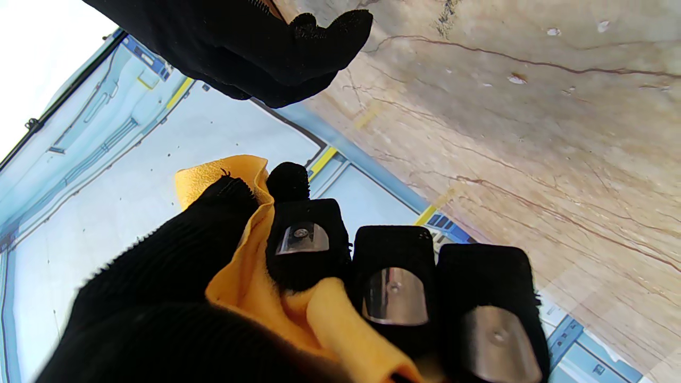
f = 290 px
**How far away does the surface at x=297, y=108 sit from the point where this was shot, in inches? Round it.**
It's about 24 in away.

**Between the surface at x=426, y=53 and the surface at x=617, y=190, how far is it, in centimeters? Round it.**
I'd say 13 cm.

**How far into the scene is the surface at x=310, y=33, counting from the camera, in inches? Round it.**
The camera is 5 in from the surface at x=310, y=33.

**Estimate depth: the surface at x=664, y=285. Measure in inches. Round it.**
7 in or so.

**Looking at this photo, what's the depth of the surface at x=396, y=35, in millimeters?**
Roughly 190 mm.

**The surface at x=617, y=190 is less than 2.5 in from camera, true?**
no

